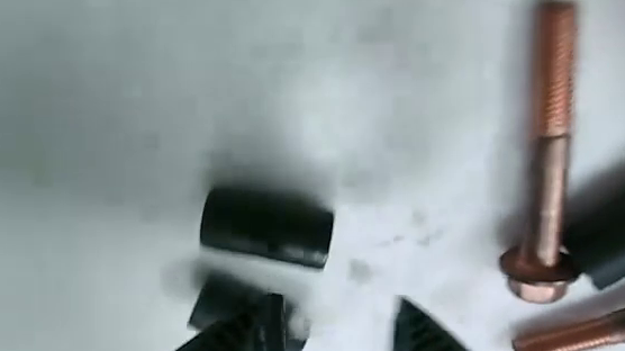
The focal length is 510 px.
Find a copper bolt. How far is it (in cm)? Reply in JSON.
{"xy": [540, 271], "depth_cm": 13.5}
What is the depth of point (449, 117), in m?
0.127
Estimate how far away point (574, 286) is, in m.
0.147
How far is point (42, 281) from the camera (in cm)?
15.8
